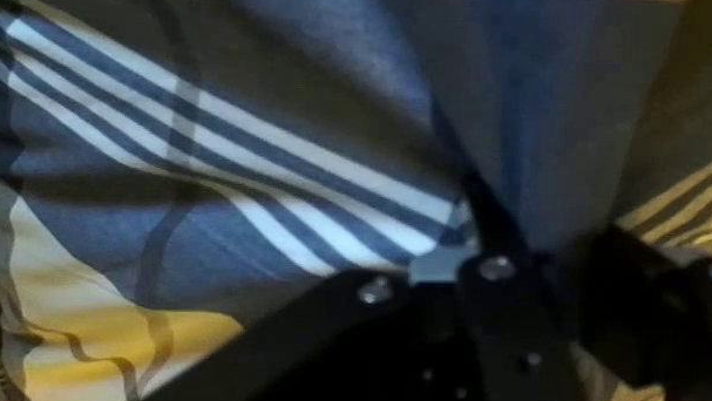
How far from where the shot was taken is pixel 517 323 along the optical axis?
4.29 inches

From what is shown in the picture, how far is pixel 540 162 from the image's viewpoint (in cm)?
13.2

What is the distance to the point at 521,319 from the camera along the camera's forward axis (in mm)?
111

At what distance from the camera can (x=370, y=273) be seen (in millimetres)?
125

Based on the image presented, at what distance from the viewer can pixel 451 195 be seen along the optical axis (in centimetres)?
15.4

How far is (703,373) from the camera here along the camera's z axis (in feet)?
0.333
